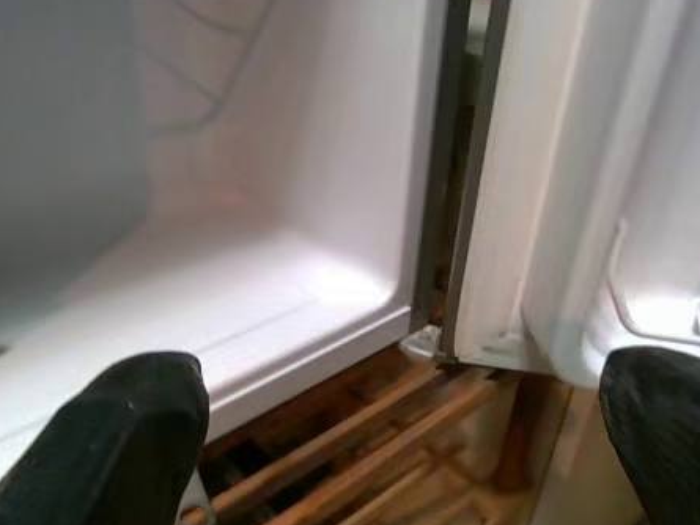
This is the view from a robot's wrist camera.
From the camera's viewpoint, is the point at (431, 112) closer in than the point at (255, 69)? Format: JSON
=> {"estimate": true}
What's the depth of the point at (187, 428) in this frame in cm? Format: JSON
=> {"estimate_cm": 8.6}
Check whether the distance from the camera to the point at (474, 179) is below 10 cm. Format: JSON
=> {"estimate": false}
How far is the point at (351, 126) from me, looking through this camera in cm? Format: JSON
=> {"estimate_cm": 38.2}
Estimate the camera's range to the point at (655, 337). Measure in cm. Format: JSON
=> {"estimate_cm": 28.3}
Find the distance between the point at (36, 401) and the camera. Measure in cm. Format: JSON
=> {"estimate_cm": 28.1}
